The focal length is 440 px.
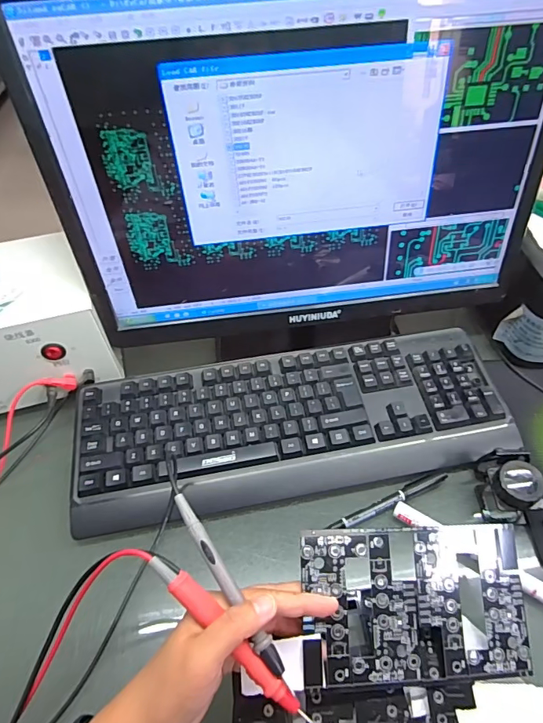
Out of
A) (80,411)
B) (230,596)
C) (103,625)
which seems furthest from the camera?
(80,411)

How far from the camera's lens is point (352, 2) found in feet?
1.081

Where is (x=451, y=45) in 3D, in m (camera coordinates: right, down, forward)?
(0.138, -0.240, 0.348)

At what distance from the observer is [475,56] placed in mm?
353

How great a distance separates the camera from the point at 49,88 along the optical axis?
13.51 inches

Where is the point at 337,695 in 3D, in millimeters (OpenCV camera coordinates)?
(46, 232, 292)

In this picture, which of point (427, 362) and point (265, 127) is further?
point (427, 362)

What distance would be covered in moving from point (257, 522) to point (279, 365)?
0.165 m

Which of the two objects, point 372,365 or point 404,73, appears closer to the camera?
point 404,73

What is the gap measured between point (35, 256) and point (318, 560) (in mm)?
464

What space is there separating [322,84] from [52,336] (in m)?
0.331

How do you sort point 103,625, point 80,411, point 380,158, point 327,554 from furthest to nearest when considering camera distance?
1. point 80,411
2. point 380,158
3. point 103,625
4. point 327,554

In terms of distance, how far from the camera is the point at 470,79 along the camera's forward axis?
1.188 feet

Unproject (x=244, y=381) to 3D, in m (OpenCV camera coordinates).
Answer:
(-0.028, 0.022, 0.469)

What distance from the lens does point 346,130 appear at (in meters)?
0.379

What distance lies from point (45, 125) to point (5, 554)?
0.362 meters

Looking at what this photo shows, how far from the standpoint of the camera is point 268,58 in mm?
353

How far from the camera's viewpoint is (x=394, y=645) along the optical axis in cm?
29.4

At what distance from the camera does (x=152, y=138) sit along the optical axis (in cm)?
36.9

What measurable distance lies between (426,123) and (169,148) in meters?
0.215

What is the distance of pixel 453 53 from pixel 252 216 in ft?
0.654

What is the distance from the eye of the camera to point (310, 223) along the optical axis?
1.391 feet

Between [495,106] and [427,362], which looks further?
[427,362]
